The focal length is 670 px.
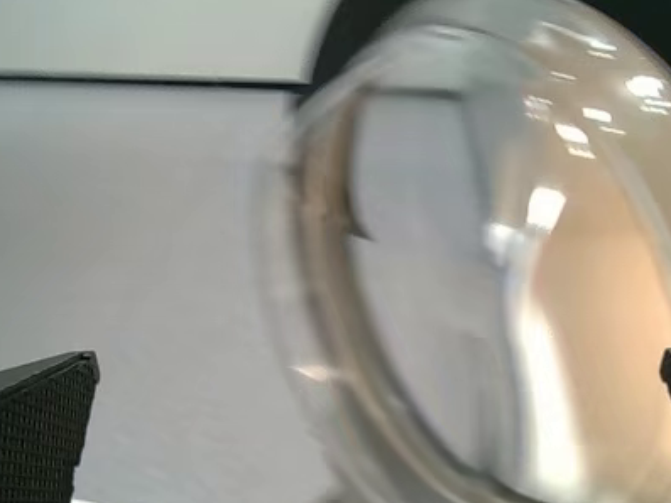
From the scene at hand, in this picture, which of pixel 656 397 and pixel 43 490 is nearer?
pixel 43 490

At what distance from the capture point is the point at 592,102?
0.853ft

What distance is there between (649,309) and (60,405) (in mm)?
218

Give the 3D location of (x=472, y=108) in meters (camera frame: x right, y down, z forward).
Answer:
(0.061, -0.063, 0.301)

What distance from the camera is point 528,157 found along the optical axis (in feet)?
0.894

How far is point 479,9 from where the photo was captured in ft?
0.979

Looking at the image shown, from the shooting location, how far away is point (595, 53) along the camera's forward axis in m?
0.258

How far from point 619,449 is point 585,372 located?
0.033 meters

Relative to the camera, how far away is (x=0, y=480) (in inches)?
2.91

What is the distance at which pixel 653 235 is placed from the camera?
0.797ft

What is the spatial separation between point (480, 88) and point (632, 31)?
71mm

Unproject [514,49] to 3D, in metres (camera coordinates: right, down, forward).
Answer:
(0.075, -0.084, 0.288)

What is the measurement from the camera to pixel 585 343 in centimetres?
25.6

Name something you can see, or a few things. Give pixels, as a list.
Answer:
- glass porthole door (529, 260)

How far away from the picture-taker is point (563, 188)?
0.854ft

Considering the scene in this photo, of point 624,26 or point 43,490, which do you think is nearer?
point 43,490
